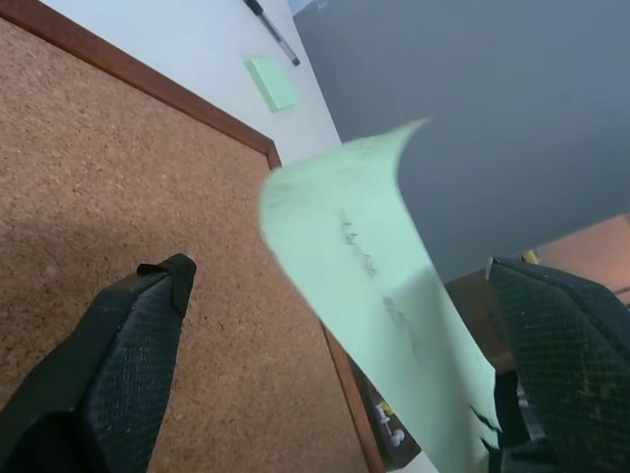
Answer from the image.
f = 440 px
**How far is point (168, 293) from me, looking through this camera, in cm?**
About 8.9 cm.

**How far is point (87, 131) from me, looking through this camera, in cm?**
About 16.7 cm.

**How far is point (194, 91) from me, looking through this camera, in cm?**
About 27.8 cm.

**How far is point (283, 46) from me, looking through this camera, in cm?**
About 52.7 cm.

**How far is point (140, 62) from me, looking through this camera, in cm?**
About 21.9 cm.

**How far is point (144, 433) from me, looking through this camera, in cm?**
About 7.4 cm.

